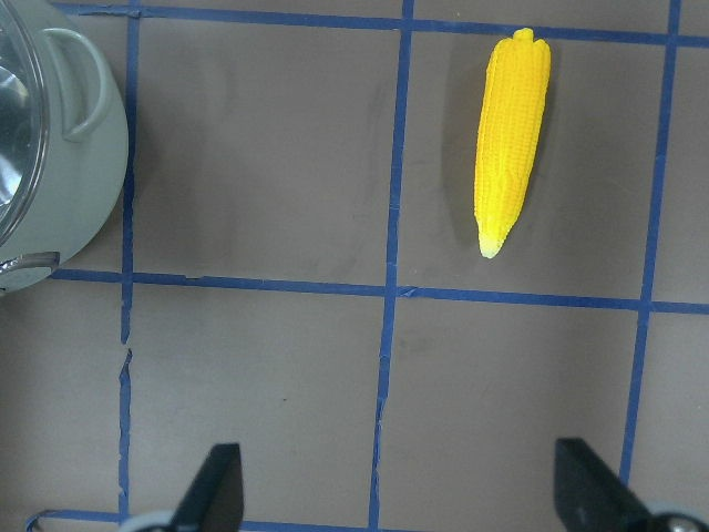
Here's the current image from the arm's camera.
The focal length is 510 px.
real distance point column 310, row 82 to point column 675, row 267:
36.9 centimeters.
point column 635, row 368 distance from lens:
47.8 centimeters.
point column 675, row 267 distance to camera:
46.8 centimeters.
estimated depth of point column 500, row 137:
41.5 centimeters.
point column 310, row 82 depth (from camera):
45.4 centimeters.
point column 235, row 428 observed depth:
48.7 centimeters.
